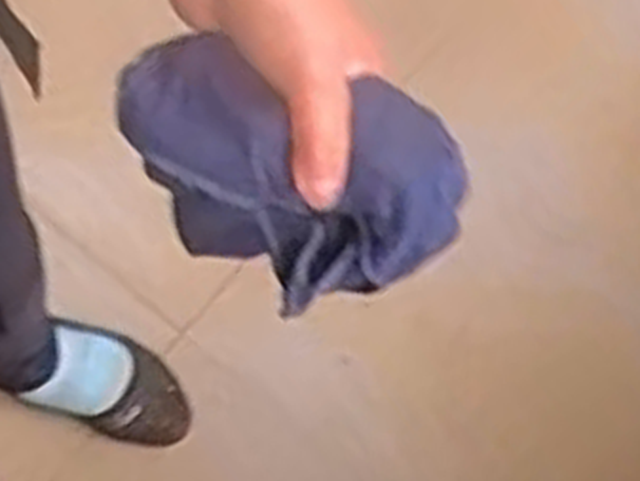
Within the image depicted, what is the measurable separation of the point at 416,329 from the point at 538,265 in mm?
151

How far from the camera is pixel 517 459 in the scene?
1.350 meters

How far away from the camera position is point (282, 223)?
0.599 metres

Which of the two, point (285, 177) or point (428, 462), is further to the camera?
point (428, 462)

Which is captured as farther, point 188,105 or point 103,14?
point 103,14

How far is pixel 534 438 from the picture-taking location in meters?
1.361

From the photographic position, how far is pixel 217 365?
135.4 cm

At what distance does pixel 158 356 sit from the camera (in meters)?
1.355

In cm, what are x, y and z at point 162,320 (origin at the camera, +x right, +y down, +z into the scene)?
(-15.7, 7.9, 136.1)

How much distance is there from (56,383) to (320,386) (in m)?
0.256

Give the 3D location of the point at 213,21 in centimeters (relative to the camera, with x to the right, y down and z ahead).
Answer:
(-4.3, -8.8, 54.6)

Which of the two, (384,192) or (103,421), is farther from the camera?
(103,421)

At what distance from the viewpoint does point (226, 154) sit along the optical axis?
54.9 cm

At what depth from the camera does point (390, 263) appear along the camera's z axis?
58.3cm

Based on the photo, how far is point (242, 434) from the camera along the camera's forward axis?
1.344 meters

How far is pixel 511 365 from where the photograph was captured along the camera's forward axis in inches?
54.24

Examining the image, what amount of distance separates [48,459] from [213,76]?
846 mm

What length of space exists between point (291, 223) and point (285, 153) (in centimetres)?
5.8

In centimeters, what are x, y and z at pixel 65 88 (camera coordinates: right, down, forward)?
(-26.0, -15.5, 138.1)

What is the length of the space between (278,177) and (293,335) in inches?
31.79

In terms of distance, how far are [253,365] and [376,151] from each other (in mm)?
815
